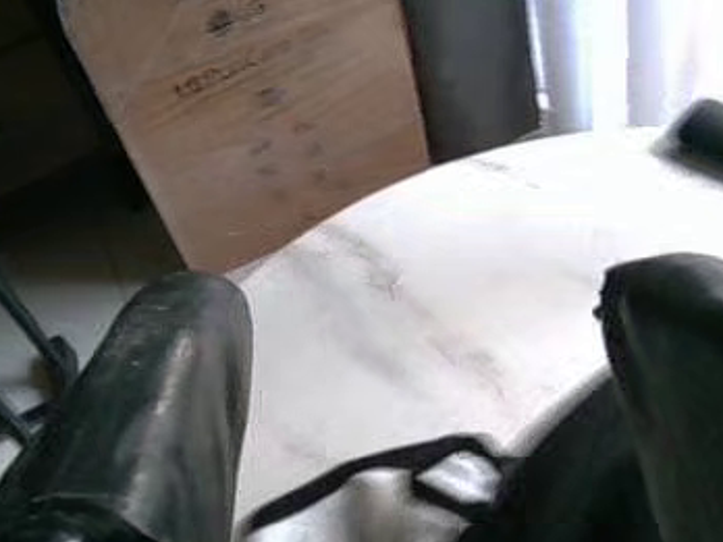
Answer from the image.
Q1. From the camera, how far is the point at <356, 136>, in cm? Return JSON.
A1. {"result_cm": 112.0}

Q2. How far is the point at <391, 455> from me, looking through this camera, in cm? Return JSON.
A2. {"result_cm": 40.6}

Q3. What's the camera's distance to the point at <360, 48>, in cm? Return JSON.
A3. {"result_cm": 104.9}

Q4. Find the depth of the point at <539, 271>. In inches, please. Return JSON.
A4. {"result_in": 18.9}

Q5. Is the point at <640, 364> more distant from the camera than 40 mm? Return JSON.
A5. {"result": true}

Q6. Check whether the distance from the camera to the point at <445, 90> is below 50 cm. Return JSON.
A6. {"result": false}

